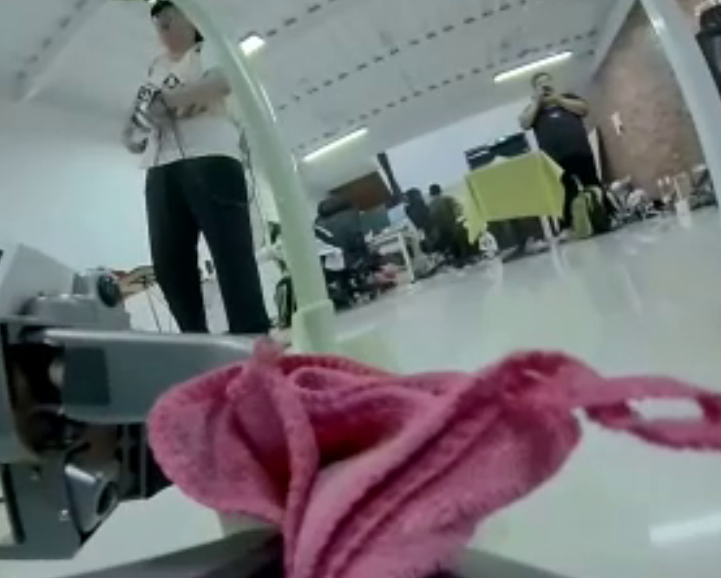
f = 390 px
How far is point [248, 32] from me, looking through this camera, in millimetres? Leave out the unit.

3502

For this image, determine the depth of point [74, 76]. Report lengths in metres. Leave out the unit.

2.956

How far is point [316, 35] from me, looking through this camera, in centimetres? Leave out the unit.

385.8

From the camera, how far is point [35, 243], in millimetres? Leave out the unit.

2584

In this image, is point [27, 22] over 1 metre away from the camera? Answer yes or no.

Yes.

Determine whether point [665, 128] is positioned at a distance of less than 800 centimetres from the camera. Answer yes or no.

Yes.

